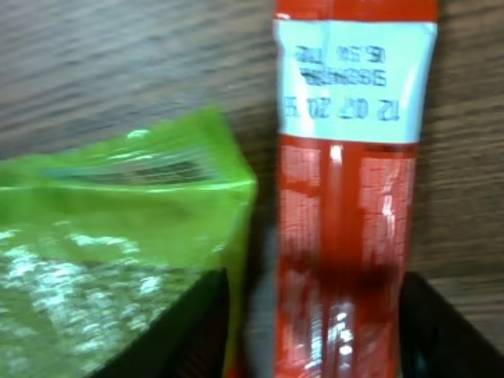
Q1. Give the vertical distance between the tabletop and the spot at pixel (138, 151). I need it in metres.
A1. 0.021

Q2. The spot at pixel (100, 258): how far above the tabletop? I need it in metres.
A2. 0.019

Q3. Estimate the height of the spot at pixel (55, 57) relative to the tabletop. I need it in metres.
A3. 0.000

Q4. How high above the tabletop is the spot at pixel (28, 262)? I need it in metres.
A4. 0.021

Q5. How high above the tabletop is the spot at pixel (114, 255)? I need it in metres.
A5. 0.018

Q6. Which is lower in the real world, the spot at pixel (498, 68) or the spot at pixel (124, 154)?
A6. spot at pixel (498, 68)

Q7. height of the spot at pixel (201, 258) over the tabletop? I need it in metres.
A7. 0.015

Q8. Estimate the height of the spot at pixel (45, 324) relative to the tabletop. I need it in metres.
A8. 0.023

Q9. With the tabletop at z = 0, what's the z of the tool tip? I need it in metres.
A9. 0.016

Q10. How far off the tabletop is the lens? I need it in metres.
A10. 0.102

